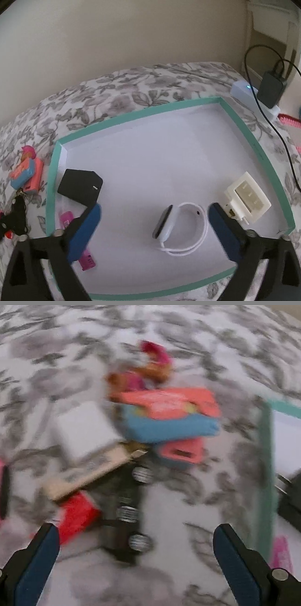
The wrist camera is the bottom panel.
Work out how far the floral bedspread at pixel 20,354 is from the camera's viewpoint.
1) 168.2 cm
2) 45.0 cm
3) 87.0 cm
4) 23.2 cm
4
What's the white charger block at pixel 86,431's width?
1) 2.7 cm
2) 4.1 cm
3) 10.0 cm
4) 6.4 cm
2
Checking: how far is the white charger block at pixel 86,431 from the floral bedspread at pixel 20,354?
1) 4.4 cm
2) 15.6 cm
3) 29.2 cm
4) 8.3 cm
2
